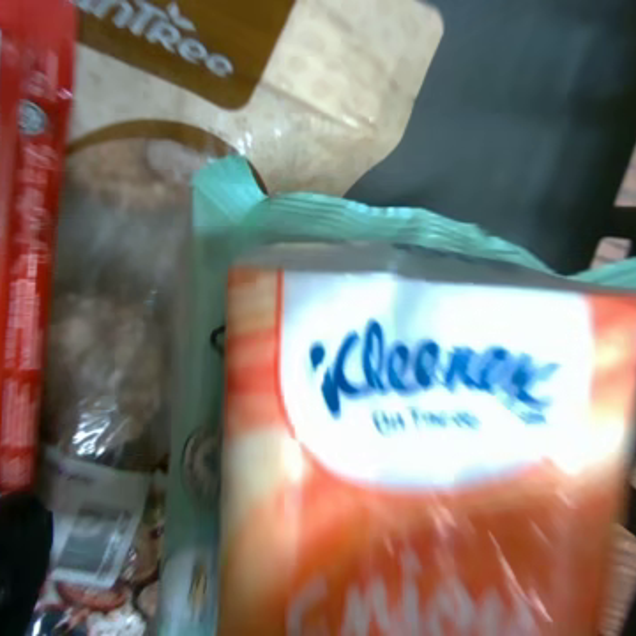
Would `dist(the red stick packet at <0, 43>) < dist(the orange pack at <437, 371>)` evaluate to true, with dist measured from the camera?
=> no
Counting pixel rows from the top of the image, which of the red stick packet at <0, 43> or the orange pack has the higher row index?
=> the orange pack
Could the gripper sweep through the whole left half of the photo and hit the orange pack?
=> no
If horizontal pixel positions are counted from the image's right edge, is the red stick packet at <0, 43>'s value smaller or larger than the gripper's?
=> larger
If the camera had to dodge the orange pack, which way should it dodge, right or left?
=> left
